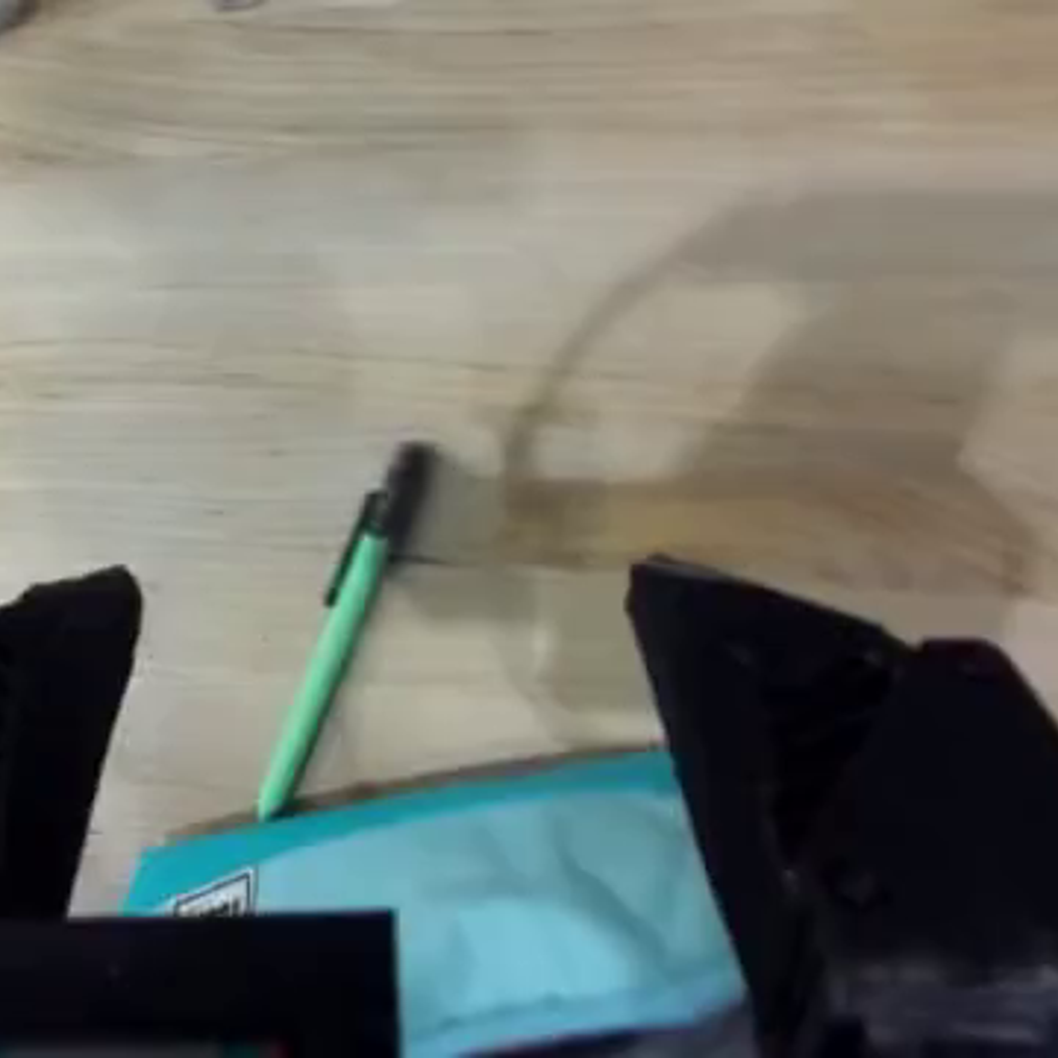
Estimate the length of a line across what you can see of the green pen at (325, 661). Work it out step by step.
Real size ≈ 14.3 cm
Endpoints: (259, 815), (418, 445)
Apparent size = √((418 - 259)² + (815 - 445)²) = 403 px
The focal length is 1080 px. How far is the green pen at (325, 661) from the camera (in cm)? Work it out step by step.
Depth = focal length · real size / apparent size = 1080 · 14.3 / 403 = 38.3 cm
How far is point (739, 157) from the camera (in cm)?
32.6
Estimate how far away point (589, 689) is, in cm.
35.2
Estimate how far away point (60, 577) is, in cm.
41.1
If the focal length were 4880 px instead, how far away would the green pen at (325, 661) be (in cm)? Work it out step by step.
Depth = focal length · real size / apparent size = 4880 · 14.3 / 403 = 173.2 cm
